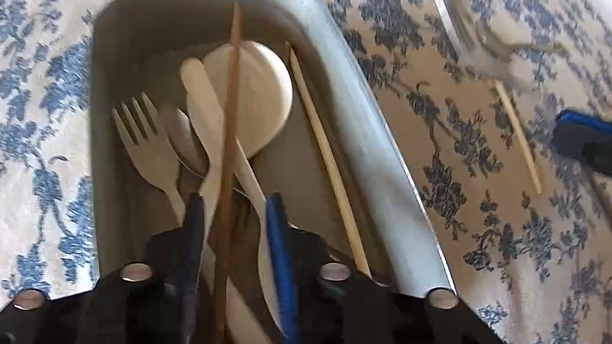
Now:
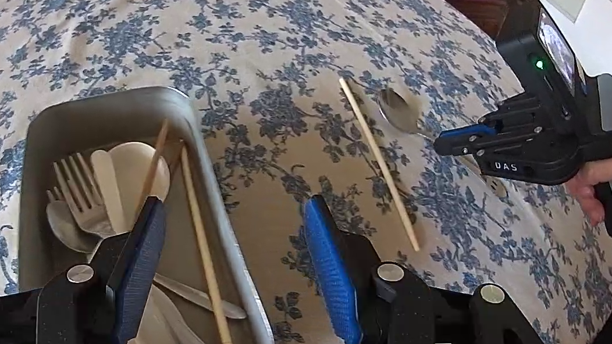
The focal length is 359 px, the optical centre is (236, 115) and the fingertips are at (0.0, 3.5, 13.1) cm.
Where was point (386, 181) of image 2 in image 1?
[507, 110]
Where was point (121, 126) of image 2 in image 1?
[215, 22]
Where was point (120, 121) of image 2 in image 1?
[215, 15]
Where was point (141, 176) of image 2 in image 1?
[251, 84]
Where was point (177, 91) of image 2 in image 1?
out of view
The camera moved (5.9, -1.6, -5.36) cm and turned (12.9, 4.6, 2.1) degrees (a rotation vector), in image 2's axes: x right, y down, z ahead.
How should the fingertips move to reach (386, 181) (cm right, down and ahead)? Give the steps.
Same point in image 1: (507, 110)
Lens distortion: too large to triangulate
Depth by eye ≈ 27.3 cm
Right of the camera ≈ 12.4 cm
Down from the camera ≈ 5.4 cm
Offset = (right, down, depth) - fingertips = (12.4, 5.4, 27.3) - (0.0, 3.5, 13.1) = (12.4, 1.9, 14.2) cm
Between the fingers? no
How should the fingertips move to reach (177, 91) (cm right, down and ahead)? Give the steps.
Same point in image 1: out of view, so can't triangulate
Depth by eye ≈ 25.8 cm
Right of the camera = (x - centre x) * depth / focal length = (177 - 236) * 25.8 / 359 = -4.2 cm
Down from the camera = (y - centre y) * depth / focal length = (91 - 115) * 25.8 / 359 = -1.7 cm
Offset = (right, down, depth) - fingertips = (-4.2, -1.7, 25.8) - (0.0, 3.5, 13.1) = (-4.2, -5.2, 12.7) cm
Between the fingers? no
